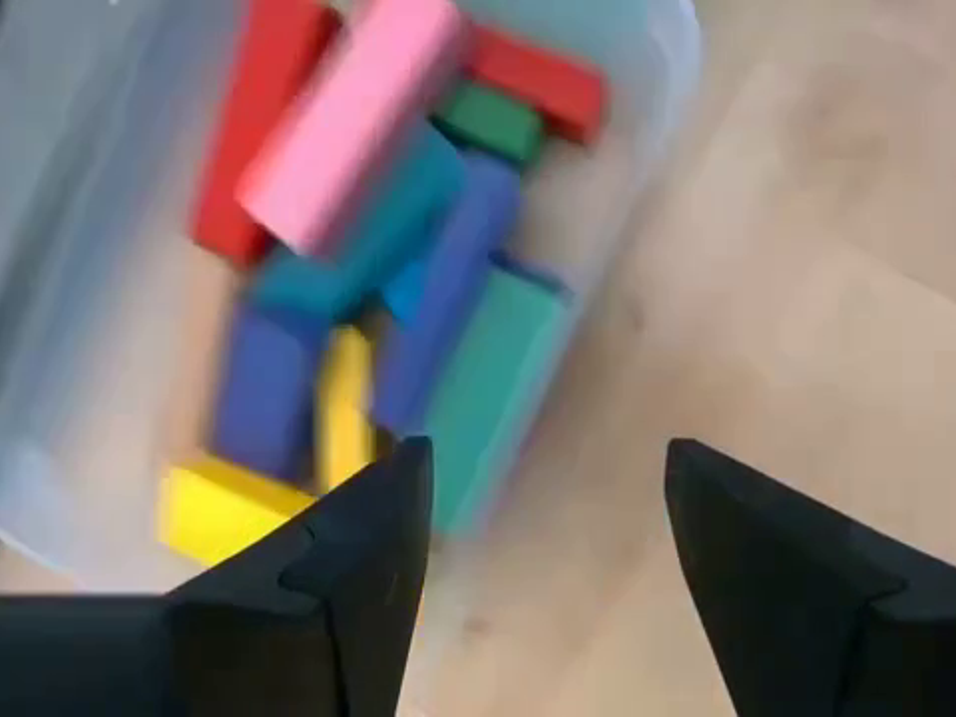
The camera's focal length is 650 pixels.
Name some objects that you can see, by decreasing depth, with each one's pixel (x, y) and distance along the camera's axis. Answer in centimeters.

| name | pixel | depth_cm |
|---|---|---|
| yellow block | [345, 441] | 17.6 |
| blue block | [261, 421] | 17.5 |
| green block | [475, 114] | 17.4 |
| teal block | [405, 210] | 17.4 |
| blue block | [403, 293] | 17.3 |
| red block | [568, 92] | 17.3 |
| yellow block | [212, 508] | 17.3 |
| green block | [492, 383] | 17.1 |
| red block | [281, 44] | 17.1 |
| pink block | [309, 178] | 16.3 |
| blue block | [480, 222] | 16.2 |

